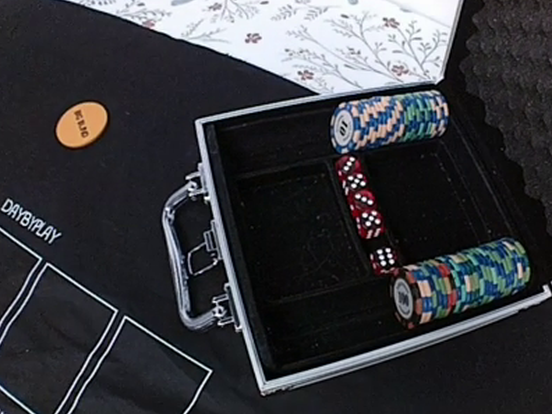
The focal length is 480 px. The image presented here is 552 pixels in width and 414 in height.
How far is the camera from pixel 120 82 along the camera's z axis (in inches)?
16.56

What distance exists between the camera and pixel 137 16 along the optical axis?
47.6 cm

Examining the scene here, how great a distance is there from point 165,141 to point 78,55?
164 mm

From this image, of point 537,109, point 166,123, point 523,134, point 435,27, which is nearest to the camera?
point 537,109

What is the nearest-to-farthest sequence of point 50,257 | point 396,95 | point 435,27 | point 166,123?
point 50,257, point 396,95, point 166,123, point 435,27

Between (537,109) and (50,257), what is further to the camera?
(50,257)

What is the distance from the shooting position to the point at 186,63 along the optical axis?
43.0 cm

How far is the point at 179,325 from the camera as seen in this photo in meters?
0.305

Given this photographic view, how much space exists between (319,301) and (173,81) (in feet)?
0.800

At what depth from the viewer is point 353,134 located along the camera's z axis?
347mm

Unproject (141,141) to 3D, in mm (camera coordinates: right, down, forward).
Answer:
(-112, -55, 384)

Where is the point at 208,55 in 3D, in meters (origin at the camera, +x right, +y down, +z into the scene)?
(-0.066, -0.144, 0.436)

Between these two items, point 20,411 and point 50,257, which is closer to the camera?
point 20,411

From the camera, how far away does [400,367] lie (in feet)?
0.942

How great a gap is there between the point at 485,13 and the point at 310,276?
225 mm

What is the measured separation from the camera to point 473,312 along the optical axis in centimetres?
28.1

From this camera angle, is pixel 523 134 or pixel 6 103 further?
pixel 6 103

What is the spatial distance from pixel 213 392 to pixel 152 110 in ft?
0.792

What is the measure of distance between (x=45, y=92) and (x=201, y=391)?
319mm

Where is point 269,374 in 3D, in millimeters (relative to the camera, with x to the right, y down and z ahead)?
(-5, 96, 263)

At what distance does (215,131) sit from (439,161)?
17.8 centimetres

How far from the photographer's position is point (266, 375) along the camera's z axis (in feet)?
0.860

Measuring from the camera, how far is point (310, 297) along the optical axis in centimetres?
29.9
